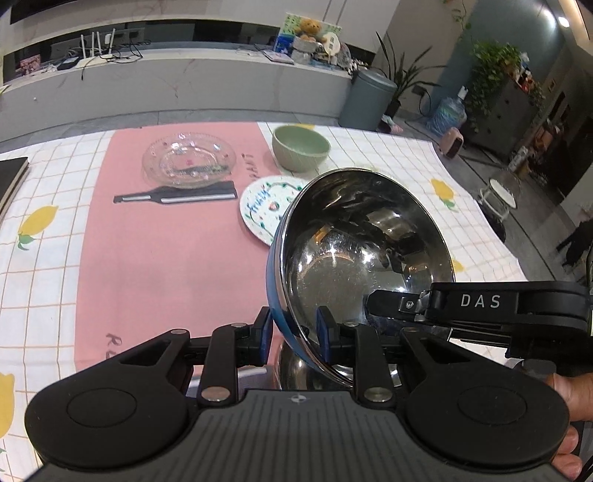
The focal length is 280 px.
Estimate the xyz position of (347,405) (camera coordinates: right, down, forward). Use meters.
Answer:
(0.012, 0.037, 0.056)

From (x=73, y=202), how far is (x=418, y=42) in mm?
2272

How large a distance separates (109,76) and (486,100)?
2.952 m

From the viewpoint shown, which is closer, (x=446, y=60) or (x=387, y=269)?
(x=387, y=269)

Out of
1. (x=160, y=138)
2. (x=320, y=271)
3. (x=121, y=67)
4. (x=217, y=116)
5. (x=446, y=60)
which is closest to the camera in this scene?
(x=320, y=271)

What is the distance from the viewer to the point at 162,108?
1187mm

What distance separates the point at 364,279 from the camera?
0.183 meters

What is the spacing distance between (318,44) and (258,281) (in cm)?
159.6

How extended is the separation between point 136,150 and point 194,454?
1.524ft

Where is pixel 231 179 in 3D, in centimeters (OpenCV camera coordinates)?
(-9.6, -10.1, 39.2)

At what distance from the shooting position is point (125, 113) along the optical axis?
3.615 ft

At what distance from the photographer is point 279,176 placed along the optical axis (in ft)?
1.332

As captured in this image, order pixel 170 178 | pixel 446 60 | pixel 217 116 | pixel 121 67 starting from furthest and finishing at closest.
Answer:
pixel 446 60 > pixel 217 116 > pixel 121 67 > pixel 170 178

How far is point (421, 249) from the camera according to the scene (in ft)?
0.585

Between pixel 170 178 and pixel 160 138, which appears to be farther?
pixel 160 138

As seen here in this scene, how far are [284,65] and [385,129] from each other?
773 mm

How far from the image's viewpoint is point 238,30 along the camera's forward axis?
1227 millimetres

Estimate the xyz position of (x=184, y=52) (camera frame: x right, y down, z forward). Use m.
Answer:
(-0.595, -1.029, 1.099)

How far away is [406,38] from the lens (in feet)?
4.786

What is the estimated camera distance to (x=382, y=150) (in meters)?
0.605

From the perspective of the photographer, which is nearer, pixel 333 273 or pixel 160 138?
pixel 333 273

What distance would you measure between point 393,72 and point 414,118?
2.336 ft

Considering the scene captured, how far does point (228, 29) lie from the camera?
1.195 m
